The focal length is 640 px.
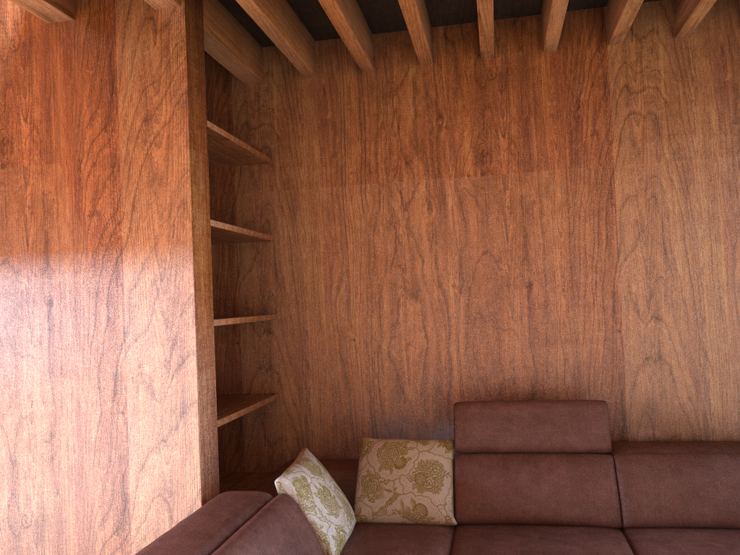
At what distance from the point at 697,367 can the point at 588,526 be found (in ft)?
2.79

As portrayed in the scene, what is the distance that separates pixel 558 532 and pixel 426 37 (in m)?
2.04

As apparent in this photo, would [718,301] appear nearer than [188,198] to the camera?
No

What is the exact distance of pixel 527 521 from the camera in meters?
2.48

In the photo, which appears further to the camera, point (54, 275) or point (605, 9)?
point (605, 9)

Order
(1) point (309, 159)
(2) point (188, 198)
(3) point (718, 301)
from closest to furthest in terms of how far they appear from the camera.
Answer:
(2) point (188, 198), (3) point (718, 301), (1) point (309, 159)

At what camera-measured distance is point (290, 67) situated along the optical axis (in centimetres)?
310

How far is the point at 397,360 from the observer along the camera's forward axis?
298 cm

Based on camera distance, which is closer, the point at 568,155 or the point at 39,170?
the point at 39,170

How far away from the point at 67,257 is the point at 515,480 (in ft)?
6.28

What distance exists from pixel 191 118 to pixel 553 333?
1.76 meters

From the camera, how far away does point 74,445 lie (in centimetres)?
234

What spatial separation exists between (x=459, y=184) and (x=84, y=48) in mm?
1621

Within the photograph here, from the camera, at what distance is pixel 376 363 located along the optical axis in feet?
9.83

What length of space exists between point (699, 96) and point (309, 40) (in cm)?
175

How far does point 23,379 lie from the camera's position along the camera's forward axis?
93.7 inches

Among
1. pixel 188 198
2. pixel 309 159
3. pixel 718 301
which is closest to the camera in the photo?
pixel 188 198

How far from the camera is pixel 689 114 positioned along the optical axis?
109 inches

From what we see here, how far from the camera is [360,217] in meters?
3.02

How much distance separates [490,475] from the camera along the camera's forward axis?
2.57m

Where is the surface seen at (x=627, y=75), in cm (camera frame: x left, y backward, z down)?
(-109, -282, -91)

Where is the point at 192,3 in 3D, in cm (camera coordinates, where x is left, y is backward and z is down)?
(69, -235, -102)

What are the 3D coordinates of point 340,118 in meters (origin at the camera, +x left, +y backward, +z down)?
(0.19, -3.05, -0.77)
